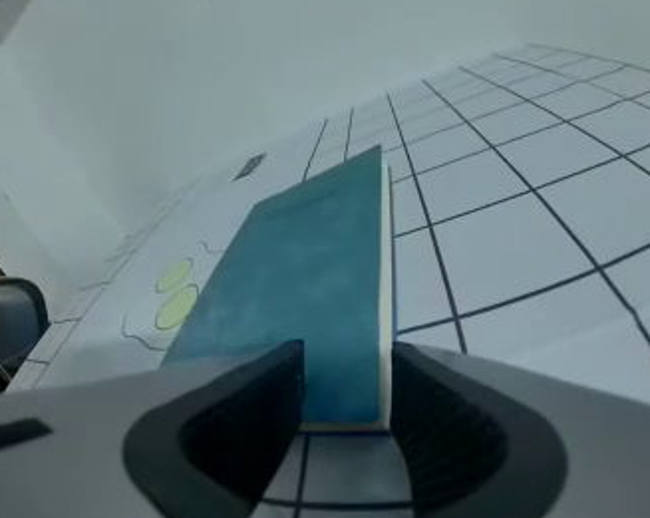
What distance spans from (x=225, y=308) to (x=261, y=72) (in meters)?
0.445

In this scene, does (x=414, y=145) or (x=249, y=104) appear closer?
(x=414, y=145)

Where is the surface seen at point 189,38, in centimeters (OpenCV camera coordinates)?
(-25.1, -38.0, 41.9)

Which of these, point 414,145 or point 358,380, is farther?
point 414,145

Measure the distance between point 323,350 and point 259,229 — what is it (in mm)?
147

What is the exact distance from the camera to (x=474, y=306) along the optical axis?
0.127 meters

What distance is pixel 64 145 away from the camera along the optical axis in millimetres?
590

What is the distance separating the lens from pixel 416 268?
159 millimetres

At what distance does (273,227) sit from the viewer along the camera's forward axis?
240 millimetres

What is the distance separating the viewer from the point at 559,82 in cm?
22.1

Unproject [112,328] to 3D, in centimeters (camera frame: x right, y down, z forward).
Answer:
(-21.1, 7.7, 27.3)

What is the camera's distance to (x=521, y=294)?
0.118 meters

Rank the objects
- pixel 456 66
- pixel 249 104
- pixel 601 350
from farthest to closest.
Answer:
1. pixel 249 104
2. pixel 456 66
3. pixel 601 350

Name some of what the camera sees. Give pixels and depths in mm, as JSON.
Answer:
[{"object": "flat teal rectangular notebook", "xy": [303, 276], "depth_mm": 165}]

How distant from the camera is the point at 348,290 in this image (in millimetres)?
145

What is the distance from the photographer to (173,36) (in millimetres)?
417

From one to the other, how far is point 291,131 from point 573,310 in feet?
1.721

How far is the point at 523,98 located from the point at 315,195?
23.1cm
